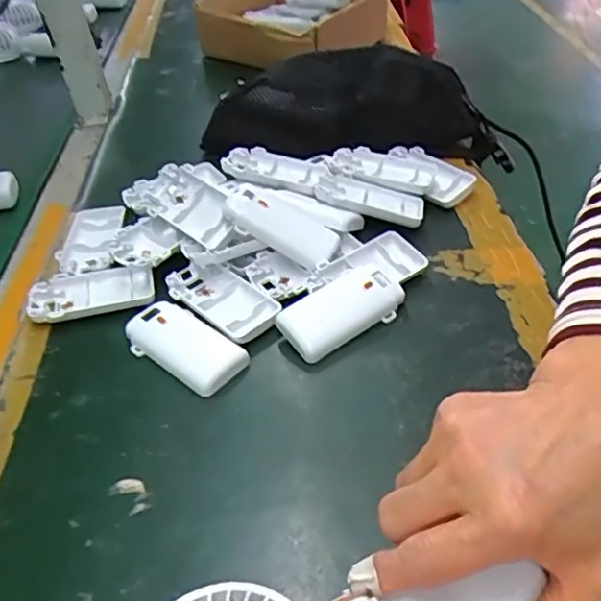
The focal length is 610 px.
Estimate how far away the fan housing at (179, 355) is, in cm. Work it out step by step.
Endpoints: (134, 316), (233, 377)
True size ≈ 8.2 cm
Size in the image = √((233 − 134)² + (377 − 316)²) = 116 px
Depth = focal length × true size / size in the image = 610 × 8.2 / 116 = 43.1 cm
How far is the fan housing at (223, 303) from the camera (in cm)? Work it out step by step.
Endpoints: (173, 271), (263, 332)
True size ≈ 8.2 cm
Size in the image = √((263 − 173)² + (332 − 271)²) = 109 px
Depth = focal length × true size / size in the image = 610 × 8.2 / 109 = 45.9 cm
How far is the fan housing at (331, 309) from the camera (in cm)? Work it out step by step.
Endpoints: (287, 341), (397, 281)
True size ≈ 8.9 cm
Size in the image = √((397 − 287)² + (341 − 281)²) = 125 px
Depth = focal length × true size / size in the image = 610 × 8.9 / 125 = 43.4 cm
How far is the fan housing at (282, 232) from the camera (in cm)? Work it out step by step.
Endpoints: (229, 195), (332, 258)
True size ≈ 9.5 cm
Size in the image = √((332 − 229)² + (258 − 195)²) = 121 px
Depth = focal length × true size / size in the image = 610 × 9.5 / 121 = 47.9 cm
